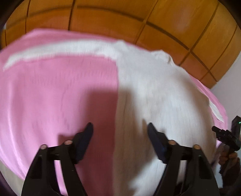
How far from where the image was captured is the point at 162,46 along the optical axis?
0.454 meters

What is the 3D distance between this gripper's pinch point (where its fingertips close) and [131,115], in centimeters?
2.5

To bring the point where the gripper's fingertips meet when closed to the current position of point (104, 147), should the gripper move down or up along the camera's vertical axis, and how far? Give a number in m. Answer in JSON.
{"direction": "down", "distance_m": 0.027}

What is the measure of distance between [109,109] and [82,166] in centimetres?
9.4

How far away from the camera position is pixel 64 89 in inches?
5.37

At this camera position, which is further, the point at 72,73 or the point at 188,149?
the point at 72,73

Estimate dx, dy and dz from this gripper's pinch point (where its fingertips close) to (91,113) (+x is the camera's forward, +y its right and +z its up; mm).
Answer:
(0, -43, 15)

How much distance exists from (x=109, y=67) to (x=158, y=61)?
0.230 meters

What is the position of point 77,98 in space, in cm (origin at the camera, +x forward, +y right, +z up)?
(13.7, -6.9, 0.3)

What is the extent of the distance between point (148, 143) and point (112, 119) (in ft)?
0.214

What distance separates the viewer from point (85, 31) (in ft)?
1.189

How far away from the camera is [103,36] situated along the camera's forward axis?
14.53 inches

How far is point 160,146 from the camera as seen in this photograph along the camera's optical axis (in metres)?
0.073

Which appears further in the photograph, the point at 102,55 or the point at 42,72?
the point at 102,55

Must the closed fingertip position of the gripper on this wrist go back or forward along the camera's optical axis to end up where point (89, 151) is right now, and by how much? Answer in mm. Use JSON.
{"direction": "back", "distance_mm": 34}

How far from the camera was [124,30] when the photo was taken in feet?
1.246

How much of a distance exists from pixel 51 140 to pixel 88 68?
0.157 metres

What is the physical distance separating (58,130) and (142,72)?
0.699ft

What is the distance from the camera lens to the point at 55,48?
18.6 cm

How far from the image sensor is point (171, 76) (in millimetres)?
270

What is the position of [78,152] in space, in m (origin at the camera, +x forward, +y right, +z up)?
(0.065, -0.036, -0.046)

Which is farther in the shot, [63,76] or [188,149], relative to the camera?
[63,76]

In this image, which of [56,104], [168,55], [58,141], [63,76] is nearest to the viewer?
[58,141]

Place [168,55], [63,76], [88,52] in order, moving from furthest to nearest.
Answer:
[168,55] → [88,52] → [63,76]

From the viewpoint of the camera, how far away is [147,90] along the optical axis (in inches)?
7.43

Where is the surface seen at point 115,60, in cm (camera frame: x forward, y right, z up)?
(22.5, -1.3, 10.1)
